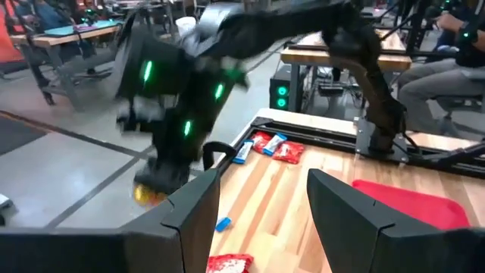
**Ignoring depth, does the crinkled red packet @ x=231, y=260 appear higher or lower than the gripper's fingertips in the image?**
In the image, the crinkled red packet @ x=231, y=260 appears lower than the gripper's fingertips.

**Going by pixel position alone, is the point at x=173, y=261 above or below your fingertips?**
In the image, the point at x=173, y=261 is below the fingertips.

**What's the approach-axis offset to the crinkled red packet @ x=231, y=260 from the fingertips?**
Approx. 0.231 meters.

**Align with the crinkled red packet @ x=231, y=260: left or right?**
Left for the crinkled red packet @ x=231, y=260.

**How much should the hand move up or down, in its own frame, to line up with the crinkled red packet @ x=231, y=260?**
Go 0.289 meters down.

